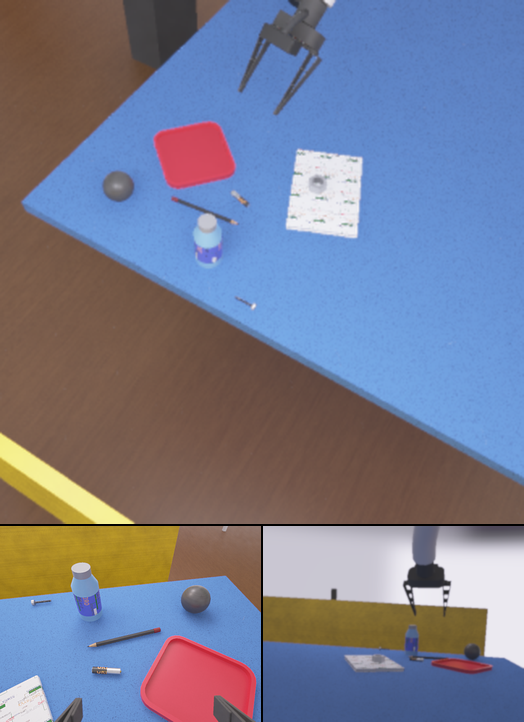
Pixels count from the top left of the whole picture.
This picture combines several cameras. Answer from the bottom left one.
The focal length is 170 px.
* **the bottle near x=86, y=592 distance from the battery near x=106, y=670:** 13.2 cm
* **distance from camera to point x=194, y=707:** 23.8 cm
* **viewer distance to the ball near x=195, y=599:** 32.0 cm
* **the pencil near x=125, y=637 observed depth:** 30.8 cm
* **measured distance the ball near x=195, y=599 to the tray near x=195, y=682:** 15.0 cm
* **which farther the battery near x=106, y=670 or the bolt near x=34, y=602:** the bolt
* **nearest to cam (point x=188, y=632|the tray near x=195, y=682):** the tray near x=195, y=682
* **camera-to-bottle near x=86, y=592 distance:** 28.7 cm
